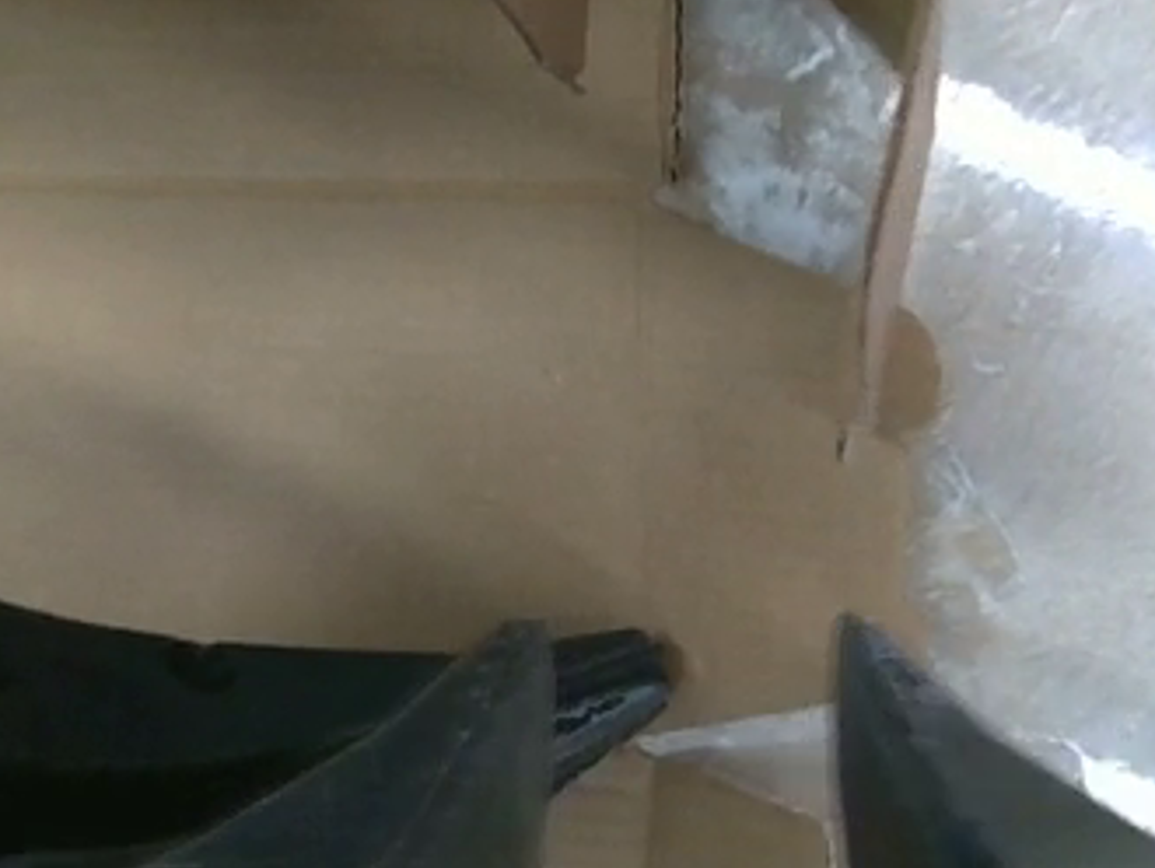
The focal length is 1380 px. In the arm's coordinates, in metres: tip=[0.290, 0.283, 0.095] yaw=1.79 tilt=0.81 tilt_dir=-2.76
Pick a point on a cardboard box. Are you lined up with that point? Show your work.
Cardboard box: pixel (152, 253)
Spot straight below the gripper: (762, 558)
Offset right in the picture ≈ -0.103 m
Offset up in the picture ≈ 0.050 m
Picture right, in the arm's axes = (cos(yaw), sin(yaw)) = (cos(1.79), sin(1.79)) = (-0.217, 0.976)
Picture up, in the arm's axes = (-sin(yaw), cos(yaw)) = (-0.976, -0.217)
Move = offset right × picture right + offset up × picture up = -0.103 × (-0.217, 0.976) + 0.050 × (-0.976, -0.217) = (-0.026, -0.111) m
Target = tip + move = (0.290, 0.283) + (-0.026, -0.111) = (0.264, 0.172) m
Distance to move = √((-0.026)² + (-0.111)²) = 0.114 m
Lined up (within 0.02 m)? 0.114 ≥ 0.02, so no
